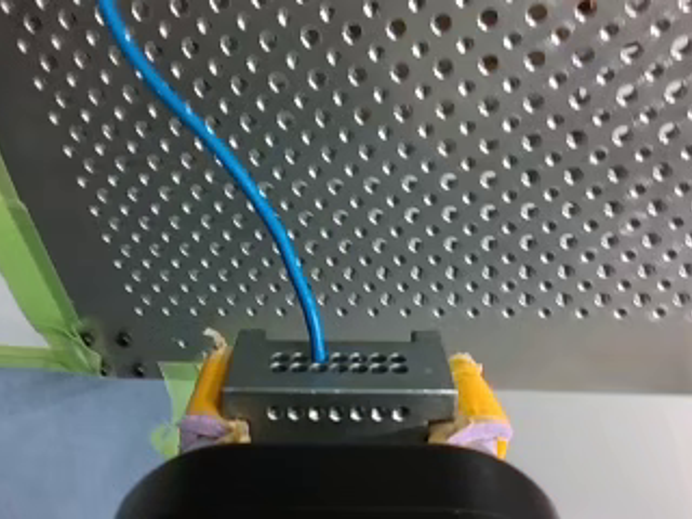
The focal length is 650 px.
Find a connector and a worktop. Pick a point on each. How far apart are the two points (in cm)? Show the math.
Connector: pixel (331, 375), depth ≈ 11.5 cm
Worktop: pixel (571, 163), depth ≈ 31.9 cm
Difference in the image plane ≈ 13.8 cm
Depth difference = 31.9 - 11.5 = 20.4 cm
Distance = √(difference in the image plane² + depth difference²) = √(13.8² + 20.4²) = 24.6 cm
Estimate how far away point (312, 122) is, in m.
0.33
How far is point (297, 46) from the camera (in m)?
0.31
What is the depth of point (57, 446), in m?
0.60
